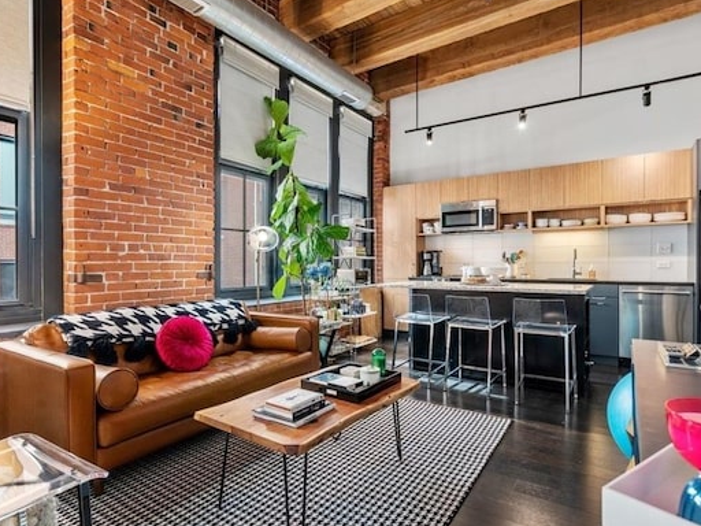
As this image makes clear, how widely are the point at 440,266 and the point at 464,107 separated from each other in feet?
7.96

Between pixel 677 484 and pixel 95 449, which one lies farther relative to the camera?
pixel 95 449

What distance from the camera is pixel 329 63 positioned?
4.68 meters

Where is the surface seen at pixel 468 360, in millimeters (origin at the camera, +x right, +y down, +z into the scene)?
(1201, 1006, 4278)

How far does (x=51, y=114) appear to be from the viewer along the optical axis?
2830 millimetres

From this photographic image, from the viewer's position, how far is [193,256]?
3654 mm

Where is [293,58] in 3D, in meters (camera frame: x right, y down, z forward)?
(-0.58, -2.05, 4.20)

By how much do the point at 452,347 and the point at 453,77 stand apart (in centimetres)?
395

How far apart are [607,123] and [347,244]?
368cm

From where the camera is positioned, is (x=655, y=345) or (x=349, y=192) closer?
(x=655, y=345)

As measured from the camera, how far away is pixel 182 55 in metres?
3.57

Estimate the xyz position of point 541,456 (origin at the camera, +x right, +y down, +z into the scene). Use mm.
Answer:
(1153, 1178, 2543)

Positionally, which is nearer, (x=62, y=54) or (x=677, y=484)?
(x=677, y=484)

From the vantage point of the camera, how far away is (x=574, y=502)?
207 cm

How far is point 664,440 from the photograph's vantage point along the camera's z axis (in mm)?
891

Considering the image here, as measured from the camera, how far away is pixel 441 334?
14.6ft

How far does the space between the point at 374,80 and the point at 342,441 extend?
18.4ft

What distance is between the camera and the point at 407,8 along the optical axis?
16.4 feet

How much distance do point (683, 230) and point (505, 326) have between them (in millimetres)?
2644

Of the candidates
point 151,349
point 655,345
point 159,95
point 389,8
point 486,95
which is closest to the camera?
point 655,345

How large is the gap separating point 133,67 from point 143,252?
4.69 ft

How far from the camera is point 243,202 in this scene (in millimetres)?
4496

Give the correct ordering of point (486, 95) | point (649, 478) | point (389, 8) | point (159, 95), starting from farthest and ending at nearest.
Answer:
point (486, 95)
point (389, 8)
point (159, 95)
point (649, 478)
